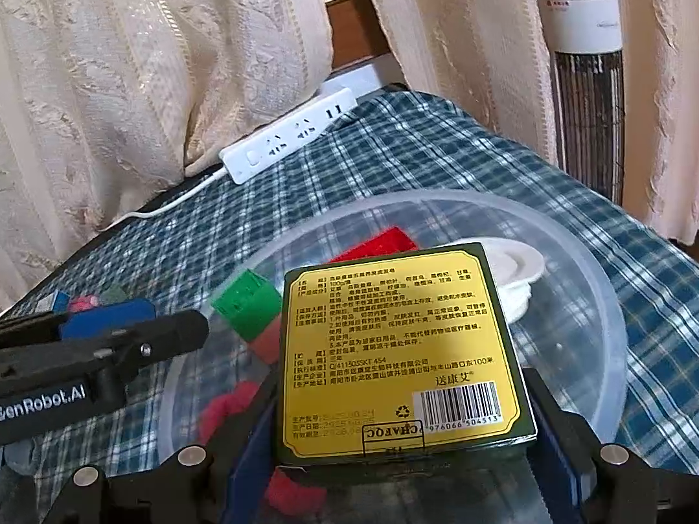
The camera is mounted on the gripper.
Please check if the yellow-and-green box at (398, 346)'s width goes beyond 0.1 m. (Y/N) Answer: N
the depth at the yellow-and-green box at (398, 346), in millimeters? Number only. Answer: 105
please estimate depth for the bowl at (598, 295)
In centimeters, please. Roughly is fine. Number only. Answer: 15
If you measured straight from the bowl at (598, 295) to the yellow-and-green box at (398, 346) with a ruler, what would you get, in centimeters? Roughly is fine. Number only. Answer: 10
